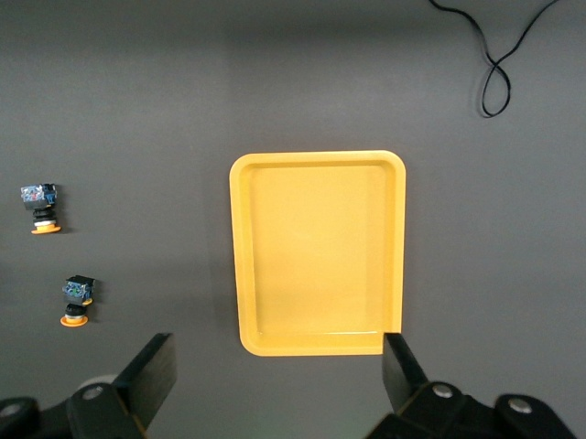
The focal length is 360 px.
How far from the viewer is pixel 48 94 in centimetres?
54.8

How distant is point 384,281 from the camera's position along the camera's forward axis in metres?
0.585

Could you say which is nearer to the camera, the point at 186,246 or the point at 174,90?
the point at 174,90

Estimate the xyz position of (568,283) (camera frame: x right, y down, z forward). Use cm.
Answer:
(45.0, 10.3, 58.0)

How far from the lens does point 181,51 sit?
1.737 ft

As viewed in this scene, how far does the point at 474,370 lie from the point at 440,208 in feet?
0.985

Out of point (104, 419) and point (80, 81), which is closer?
point (104, 419)

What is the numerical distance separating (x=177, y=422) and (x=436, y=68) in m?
0.753

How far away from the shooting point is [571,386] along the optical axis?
2.018 ft

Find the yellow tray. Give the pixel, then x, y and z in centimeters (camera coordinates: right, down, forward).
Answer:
[317,251], at (3.5, 5.1, 58.0)

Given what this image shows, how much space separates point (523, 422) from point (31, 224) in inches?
27.98

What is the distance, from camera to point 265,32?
1.708 ft

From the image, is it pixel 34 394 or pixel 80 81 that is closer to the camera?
pixel 80 81

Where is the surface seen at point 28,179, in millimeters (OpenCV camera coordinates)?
(-437, -68, 575)

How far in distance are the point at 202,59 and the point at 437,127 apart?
37.0 centimetres

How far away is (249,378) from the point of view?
2.073 feet

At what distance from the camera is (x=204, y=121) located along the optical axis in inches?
21.58

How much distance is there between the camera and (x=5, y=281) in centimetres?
61.1
